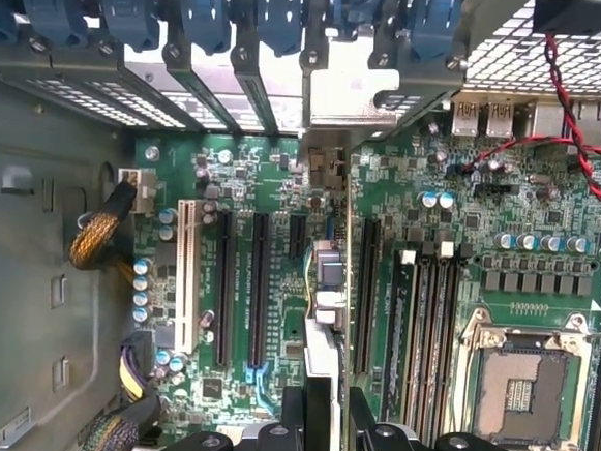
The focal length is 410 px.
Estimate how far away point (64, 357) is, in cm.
18.6
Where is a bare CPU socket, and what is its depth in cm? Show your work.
Location: (524, 382)
Edge pixels: (458, 379), (586, 392)
Span in the image = √((586 - 458)² + (392 - 379)²) = 129 px
Actual span ≈ 7.7 cm
Distance = focal length · actual span / span in the image = 410 · 7.7 / 129 = 24.5 cm
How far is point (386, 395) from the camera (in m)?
0.24
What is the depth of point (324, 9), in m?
0.11
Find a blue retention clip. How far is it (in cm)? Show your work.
Location: (210, 19)
Edge pixels: (184, 25), (228, 21)
Span in the image = √((228 - 184)² + (25 - 21)²) = 44 px
Actual span ≈ 1.2 cm
Distance = focal length · actual span / span in the image = 410 · 1.2 / 44 = 11.2 cm
